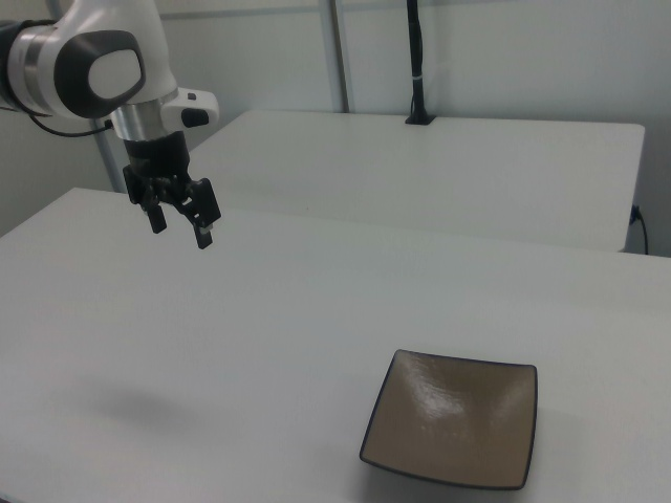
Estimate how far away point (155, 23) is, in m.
0.734
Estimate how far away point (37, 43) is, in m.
0.659
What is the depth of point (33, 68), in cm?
65.6
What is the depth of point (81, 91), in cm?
65.8
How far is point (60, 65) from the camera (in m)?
0.643
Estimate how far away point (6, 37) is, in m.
0.684
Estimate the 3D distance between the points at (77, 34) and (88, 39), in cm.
1.2
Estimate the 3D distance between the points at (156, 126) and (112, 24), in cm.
12.9
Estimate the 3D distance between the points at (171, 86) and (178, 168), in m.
0.104
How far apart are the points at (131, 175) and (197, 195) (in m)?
0.126
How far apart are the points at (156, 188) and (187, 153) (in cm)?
6.7
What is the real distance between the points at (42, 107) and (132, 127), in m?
0.109
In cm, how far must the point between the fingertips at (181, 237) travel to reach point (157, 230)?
4.4
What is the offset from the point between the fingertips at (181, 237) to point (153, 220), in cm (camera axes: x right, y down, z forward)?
-4.2, -2.4, 0.5
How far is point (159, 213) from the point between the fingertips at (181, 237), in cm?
5.1
